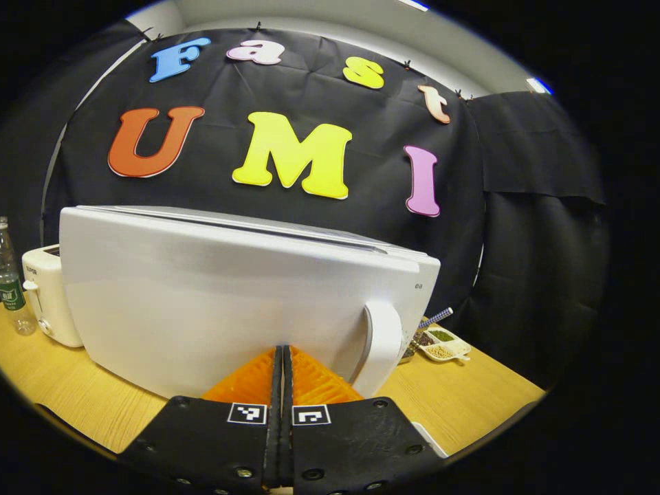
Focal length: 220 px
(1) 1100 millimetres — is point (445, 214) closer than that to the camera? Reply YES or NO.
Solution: YES
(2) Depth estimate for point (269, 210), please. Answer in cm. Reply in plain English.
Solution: The z-distance from the camera to point (269, 210) is 56.7 centimetres.
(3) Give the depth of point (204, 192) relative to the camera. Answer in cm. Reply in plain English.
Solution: The z-distance from the camera to point (204, 192) is 49.9 centimetres.
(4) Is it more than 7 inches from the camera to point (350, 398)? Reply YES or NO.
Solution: NO
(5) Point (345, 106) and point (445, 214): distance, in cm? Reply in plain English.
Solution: The straight-line distance between point (345, 106) and point (445, 214) is 56.7 centimetres.
